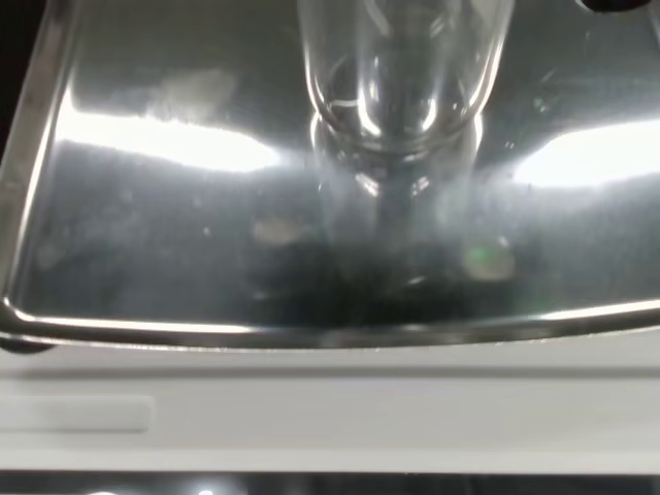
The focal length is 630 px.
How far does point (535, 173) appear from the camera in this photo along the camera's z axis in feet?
0.540

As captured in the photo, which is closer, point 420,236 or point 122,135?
point 420,236

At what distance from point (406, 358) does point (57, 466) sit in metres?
0.089

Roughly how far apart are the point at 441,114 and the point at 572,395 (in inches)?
3.14

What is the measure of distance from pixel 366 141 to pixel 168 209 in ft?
0.185

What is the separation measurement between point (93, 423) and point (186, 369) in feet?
0.083

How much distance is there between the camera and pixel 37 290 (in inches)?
6.18

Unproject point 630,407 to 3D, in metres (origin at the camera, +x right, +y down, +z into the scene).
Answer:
(0.071, 0.038, 0.151)

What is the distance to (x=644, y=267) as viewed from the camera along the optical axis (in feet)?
0.497

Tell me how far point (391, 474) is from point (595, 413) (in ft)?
0.166

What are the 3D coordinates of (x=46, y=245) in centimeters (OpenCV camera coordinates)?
(-7.3, -0.1, 16.3)

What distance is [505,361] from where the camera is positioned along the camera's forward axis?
0.157m

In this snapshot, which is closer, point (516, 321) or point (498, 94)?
point (516, 321)

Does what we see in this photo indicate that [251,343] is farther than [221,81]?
No

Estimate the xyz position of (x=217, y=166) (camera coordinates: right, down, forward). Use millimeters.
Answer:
(-32, -23, 173)

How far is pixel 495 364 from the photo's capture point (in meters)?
0.157

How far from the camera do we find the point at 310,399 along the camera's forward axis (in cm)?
15.6

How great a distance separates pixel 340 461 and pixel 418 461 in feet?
0.060

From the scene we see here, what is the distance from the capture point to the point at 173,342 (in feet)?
0.497

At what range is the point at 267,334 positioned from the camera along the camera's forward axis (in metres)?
0.151

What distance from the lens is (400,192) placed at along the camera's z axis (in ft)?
0.544
